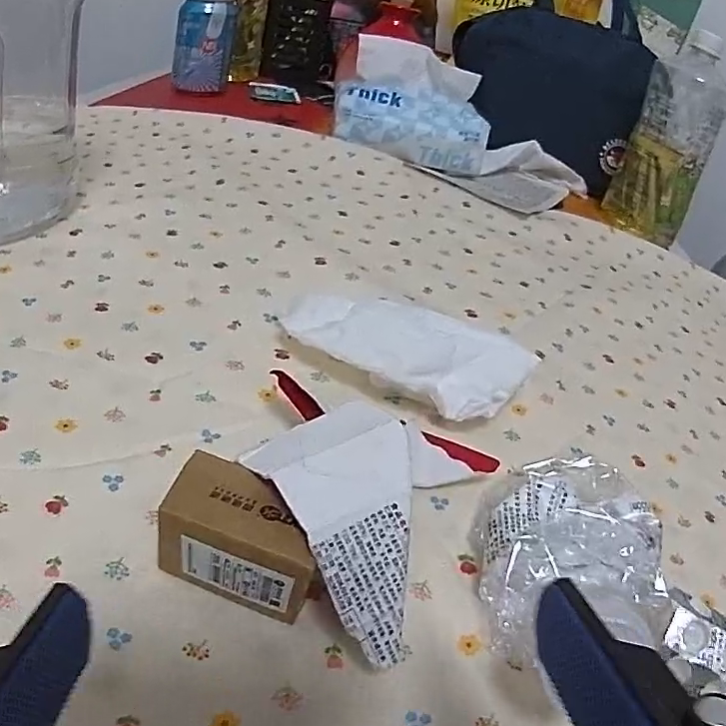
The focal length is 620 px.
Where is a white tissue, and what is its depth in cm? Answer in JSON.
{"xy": [445, 362], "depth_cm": 25.2}
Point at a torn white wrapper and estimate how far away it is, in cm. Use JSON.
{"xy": [340, 469], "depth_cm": 17.3}
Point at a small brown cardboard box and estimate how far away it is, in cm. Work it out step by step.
Pixel: (229, 532)
Edges: (163, 501), (315, 567)
Span in pixels = √((315 − 163)² + (567 − 501)²) = 166 px
True span ≈ 4.5 cm
Distance from the camera = focal length × true span ÷ span in pixels = 620 × 4.5 ÷ 166 = 16.8 cm
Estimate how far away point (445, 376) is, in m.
0.248
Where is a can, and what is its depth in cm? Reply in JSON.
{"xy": [207, 23], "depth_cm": 54.7}
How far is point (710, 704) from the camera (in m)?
0.064
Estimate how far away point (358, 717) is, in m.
0.158
